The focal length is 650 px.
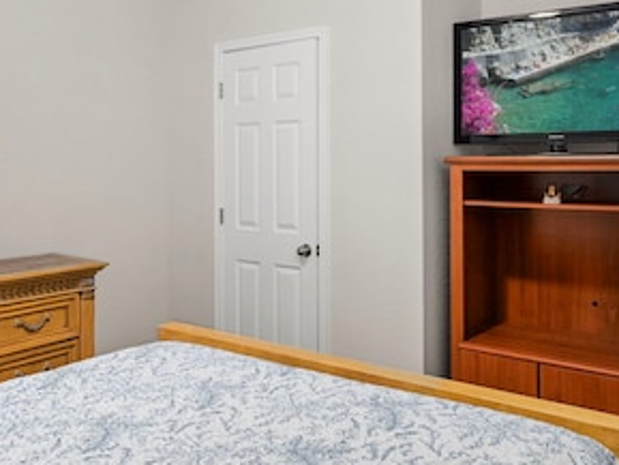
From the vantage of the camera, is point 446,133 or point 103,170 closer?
point 446,133

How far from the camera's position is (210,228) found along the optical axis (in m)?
3.85

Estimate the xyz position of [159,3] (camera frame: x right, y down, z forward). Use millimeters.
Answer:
(-895, -1388, 3900)

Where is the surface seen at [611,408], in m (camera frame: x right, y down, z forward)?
(1.20, 0.69, 2.58)

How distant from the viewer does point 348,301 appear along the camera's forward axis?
10.7ft

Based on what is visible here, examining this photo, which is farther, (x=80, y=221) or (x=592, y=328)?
(x=80, y=221)

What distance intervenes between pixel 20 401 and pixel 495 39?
93.2 inches

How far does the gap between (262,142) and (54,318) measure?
4.42ft

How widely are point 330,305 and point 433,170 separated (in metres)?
0.86

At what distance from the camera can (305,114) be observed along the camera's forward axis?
3357 mm

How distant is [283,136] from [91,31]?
4.01 ft

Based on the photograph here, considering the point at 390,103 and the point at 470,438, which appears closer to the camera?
the point at 470,438

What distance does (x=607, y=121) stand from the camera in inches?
105

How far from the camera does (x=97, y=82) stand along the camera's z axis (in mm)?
3633

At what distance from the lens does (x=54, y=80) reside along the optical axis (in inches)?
135

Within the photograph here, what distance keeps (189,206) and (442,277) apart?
164 centimetres

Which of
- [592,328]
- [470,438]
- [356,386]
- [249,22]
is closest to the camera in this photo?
[470,438]

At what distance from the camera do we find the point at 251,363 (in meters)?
2.00

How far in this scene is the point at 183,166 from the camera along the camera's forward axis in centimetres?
398

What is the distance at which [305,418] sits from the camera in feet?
5.19

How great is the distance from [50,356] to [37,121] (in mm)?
1200

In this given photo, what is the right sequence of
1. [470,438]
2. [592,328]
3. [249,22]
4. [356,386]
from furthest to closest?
[249,22] → [592,328] → [356,386] → [470,438]

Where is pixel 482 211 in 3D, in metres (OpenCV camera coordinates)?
(0.84, -0.11, 3.11)
